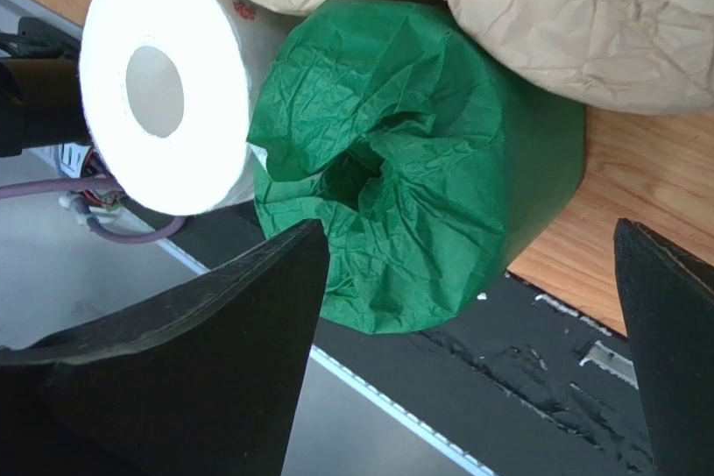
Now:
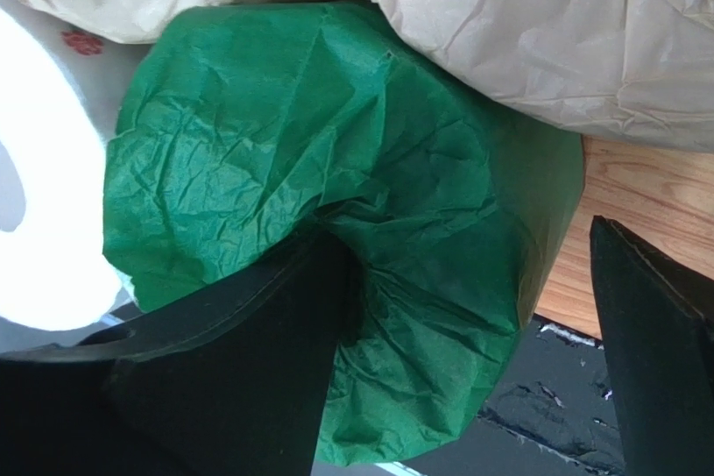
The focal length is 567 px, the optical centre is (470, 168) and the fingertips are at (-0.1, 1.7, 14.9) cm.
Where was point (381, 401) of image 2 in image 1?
[404, 282]
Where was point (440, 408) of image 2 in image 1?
[445, 290]
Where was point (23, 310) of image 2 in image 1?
[154, 197]
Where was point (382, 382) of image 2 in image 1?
[405, 268]
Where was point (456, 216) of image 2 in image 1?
[476, 141]
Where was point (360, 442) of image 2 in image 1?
[387, 310]
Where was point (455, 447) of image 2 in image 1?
[447, 389]
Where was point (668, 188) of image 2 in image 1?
[650, 188]
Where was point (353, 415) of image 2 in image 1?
[384, 291]
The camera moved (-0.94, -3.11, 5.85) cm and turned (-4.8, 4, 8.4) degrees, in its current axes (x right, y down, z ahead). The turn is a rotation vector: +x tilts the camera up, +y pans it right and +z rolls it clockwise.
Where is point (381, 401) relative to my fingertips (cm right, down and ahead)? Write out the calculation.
Match in image 1: (404, 282)
Lens distortion: small
Corrected for the turn = (404, 282) rotated by (4.8, -4, -8.4) degrees = (379, 246)
Disparity in y = 246 − 401 = -155 px
Pixels from centre = 246 − 168 = 78 px
Depth = (focal length × move down − pixels from centre × move ahead) ÷ disparity = (567 × (-3.11) − 78 × 5.85) ÷ (-155) = (-1763.37 − 456.3) ÷ (-155) = -2219.67 ÷ (-155) = 14.3 cm
Right of the camera = (x − centre x) × depth ÷ focal length = (381 − 470) × 14.3 ÷ 567 = -2.2 cm
Down from the camera = (y − centre y) × depth ÷ focal length = (401 − 168) × 14.3 ÷ 567 = 5.9 cm
From the fingertips = (right, down, depth) − fingertips = (-2.2, 5.9, 14.3) − (-0.1, 1.7, 14.9) = (-2.1, 4.2, -0.6) cm
Between the fingers? no
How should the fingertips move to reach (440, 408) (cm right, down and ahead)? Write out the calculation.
Match in image 1: (445, 290)
Lens distortion: small
Corrected for the turn = (445, 290) rotated by (4.8, -4, -8.4) degrees = (420, 247)
Disparity in y = 247 − 408 = -161 px
Pixels from centre = 247 − 168 = 79 px
Depth = (focal length × move down − pixels from centre × move ahead) ÷ disparity = (567 × (-3.11) − 79 × 5.85) ÷ (-161) = (-1763.37 − 462.15) ÷ (-161) = -2225.52 ÷ (-161) = 13.8 cm
Right of the camera = (x − centre x) × depth ÷ focal length = (440 − 470) × 13.8 ÷ 567 = -0.7 cm
Down from the camera = (y − centre y) × depth ÷ focal length = (408 − 168) × 13.8 ÷ 567 = 5.8 cm
From the fingertips = (right, down, depth) − fingertips = (-0.7, 5.8, 13.8) − (-0.1, 1.7, 14.9) = (-0.6, 4.1, -1.1) cm
Between the fingers? maybe
